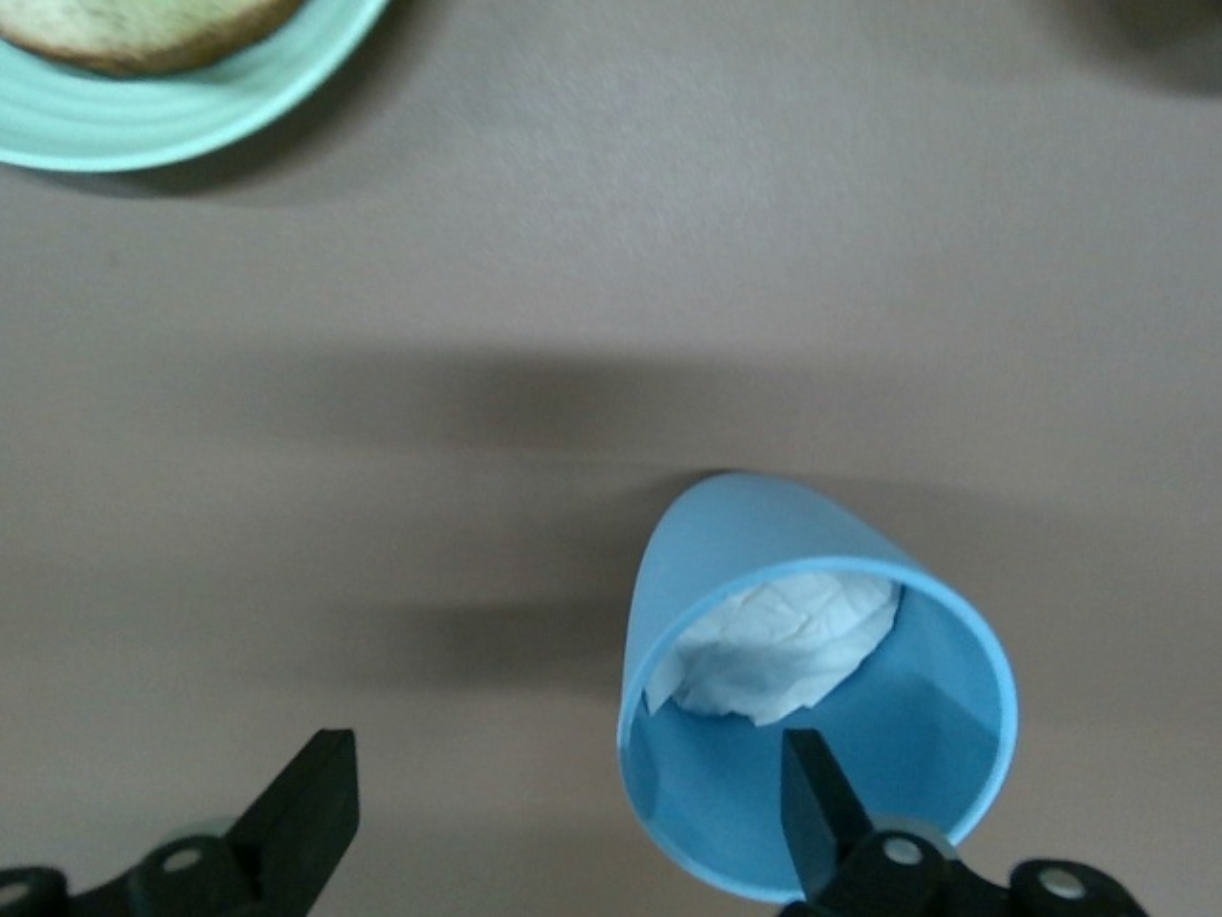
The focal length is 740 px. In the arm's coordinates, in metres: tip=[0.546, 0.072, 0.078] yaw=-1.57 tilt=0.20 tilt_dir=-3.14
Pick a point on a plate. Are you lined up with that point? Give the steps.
Plate: pixel (69, 119)
Going straight down, the gripper lands at: (585, 582)
Offset right in the picture ≈ -0.133 m
Offset up in the picture ≈ 0.143 m
Picture right, in the arm's axes = (cos(yaw), sin(yaw)) = (cos(-1.57), sin(-1.57)) = (0.001, -1.000)
Picture up, in the arm's axes = (-sin(yaw), cos(yaw)) = (1.000, 0.001)
Move = offset right · picture right + offset up · picture up = -0.133 · (0.001, -1.000) + 0.143 · (1.000, 0.001) = (0.143, 0.133) m
Goal = tip + move = (0.546, 0.072) + (0.143, 0.133) = (0.689, 0.205) m
Distance to move = √(0.143² + 0.133²) = 0.195 m
Lined up (within 0.02 m)? 0.195 ≥ 0.02, so no
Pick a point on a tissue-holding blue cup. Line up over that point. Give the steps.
Tissue-holding blue cup: pixel (919, 726)
Going straight down, the gripper lands at: (585, 582)
Offset right in the picture ≈ 0.083 m
Offset up in the picture ≈ -0.005 m
Picture right, in the arm's axes = (cos(yaw), sin(yaw)) = (cos(-1.57), sin(-1.57)) = (0.001, -1.000)
Picture up, in the arm's axes = (-sin(yaw), cos(yaw)) = (1.000, 0.001)
Move = offset right · picture right + offset up · picture up = 0.083 · (0.001, -1.000) + (-0.005) · (1.000, 0.001) = (-0.005, -0.083) m
Goal = tip + move = (0.546, 0.072) + (-0.005, -0.083) = (0.541, -0.011) m
Distance to move = √((-0.005)² + (-0.083)²) = 0.083 m
Lined up before the move (within 0.02 m)? 0.083 ≥ 0.02, so no
